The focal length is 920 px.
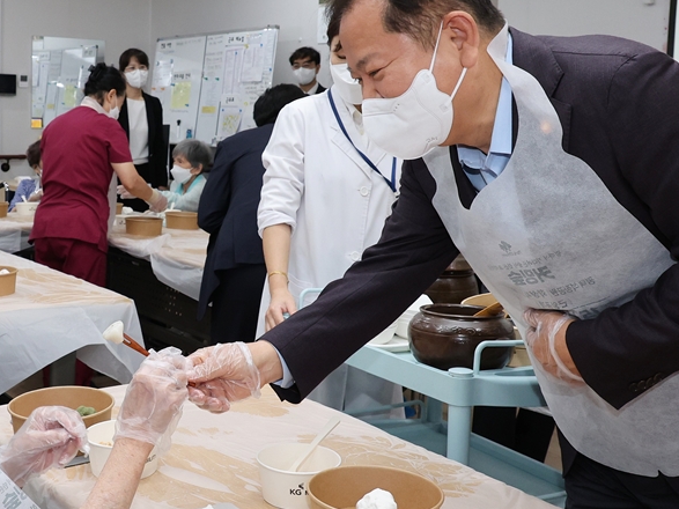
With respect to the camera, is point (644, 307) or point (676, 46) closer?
point (644, 307)

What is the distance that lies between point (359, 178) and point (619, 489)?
4.35 ft

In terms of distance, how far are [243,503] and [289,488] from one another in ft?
0.27

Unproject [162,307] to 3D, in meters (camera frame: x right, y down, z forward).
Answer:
(-0.91, 0.27, 4.67)

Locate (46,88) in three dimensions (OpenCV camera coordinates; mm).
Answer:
(-2869, -1630, 8892)

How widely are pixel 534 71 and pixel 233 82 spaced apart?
22.4 feet

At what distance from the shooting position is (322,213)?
2.67 meters

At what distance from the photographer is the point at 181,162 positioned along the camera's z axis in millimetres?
5448

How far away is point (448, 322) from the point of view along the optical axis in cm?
194

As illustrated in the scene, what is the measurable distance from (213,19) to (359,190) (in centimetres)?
621

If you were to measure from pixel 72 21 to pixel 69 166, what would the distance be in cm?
535

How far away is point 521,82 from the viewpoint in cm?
133

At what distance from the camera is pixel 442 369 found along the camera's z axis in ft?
6.40

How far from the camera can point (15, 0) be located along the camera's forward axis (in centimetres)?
862

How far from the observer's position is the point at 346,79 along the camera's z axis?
2.26 meters

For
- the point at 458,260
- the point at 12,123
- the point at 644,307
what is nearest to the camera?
the point at 644,307

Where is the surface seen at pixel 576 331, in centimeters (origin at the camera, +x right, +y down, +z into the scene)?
(33, 11, 133)

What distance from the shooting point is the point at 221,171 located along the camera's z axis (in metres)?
3.44

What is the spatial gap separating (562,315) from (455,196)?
241mm

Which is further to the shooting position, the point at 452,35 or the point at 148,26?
the point at 148,26

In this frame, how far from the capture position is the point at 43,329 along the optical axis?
2.84 meters

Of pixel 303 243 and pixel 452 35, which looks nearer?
pixel 452 35

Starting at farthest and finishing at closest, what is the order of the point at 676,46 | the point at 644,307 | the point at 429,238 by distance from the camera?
the point at 676,46, the point at 429,238, the point at 644,307
